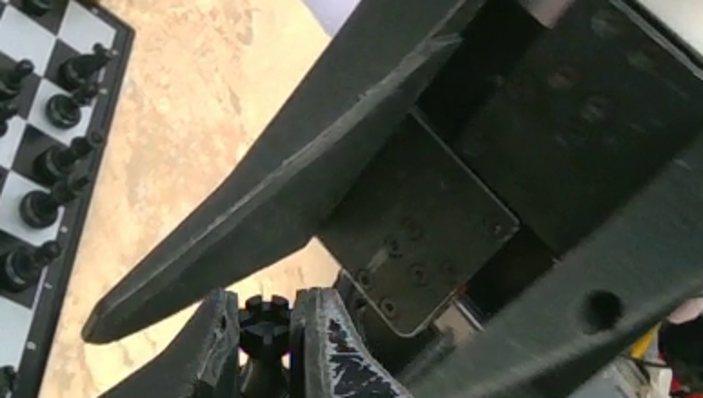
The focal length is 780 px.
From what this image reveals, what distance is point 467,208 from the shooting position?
187 millimetres

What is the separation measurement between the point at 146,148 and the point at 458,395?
0.363 m

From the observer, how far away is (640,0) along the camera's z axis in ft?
0.542

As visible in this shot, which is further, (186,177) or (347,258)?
(186,177)

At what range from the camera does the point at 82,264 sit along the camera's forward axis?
40.7cm

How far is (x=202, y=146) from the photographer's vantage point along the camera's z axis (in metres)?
0.518

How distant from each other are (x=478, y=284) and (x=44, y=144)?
11.15 inches

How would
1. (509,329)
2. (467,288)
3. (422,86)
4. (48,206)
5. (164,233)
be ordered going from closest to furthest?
(509,329) → (422,86) → (467,288) → (48,206) → (164,233)

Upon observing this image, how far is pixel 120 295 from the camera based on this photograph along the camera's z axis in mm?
154

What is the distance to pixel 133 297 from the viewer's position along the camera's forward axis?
15.4 centimetres

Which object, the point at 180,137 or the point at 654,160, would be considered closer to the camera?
the point at 654,160

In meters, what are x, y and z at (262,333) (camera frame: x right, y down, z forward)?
(-0.015, 0.022, 0.130)

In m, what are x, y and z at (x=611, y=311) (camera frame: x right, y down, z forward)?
(0.050, 0.022, 0.155)

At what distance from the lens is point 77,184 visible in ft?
1.280

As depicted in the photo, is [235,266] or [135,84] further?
[135,84]

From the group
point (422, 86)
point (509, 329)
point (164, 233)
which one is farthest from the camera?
point (164, 233)

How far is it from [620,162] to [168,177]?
0.360m

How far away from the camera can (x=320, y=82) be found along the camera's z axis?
6.61 inches

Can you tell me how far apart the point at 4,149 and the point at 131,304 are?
0.259m

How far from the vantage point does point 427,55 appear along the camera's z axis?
164 millimetres

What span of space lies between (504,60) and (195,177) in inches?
13.86

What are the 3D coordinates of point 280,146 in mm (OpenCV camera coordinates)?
(-15, -11, 164)

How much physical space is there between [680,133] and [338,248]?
9.0cm
